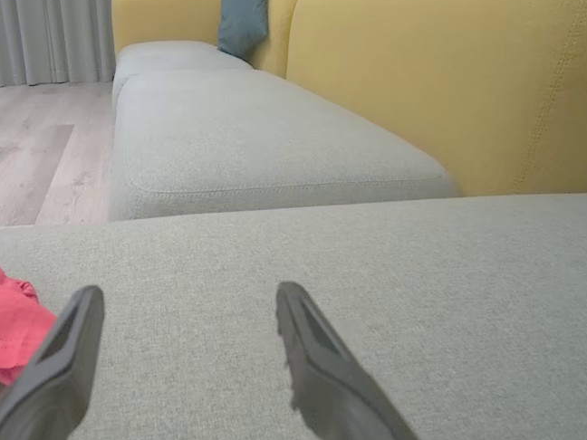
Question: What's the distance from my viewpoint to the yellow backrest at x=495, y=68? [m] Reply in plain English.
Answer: About 0.782 meters from the camera.

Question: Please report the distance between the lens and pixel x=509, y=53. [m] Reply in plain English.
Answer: 0.760 meters from the camera.

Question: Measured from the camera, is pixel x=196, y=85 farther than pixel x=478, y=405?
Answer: yes

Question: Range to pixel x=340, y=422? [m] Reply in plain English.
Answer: About 0.074 meters from the camera.

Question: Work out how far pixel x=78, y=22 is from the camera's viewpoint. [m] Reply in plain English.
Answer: It's roughly 3.222 meters from the lens.

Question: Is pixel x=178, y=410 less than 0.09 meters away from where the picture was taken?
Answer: no

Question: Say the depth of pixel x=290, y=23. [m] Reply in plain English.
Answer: Maybe 1.664 meters.

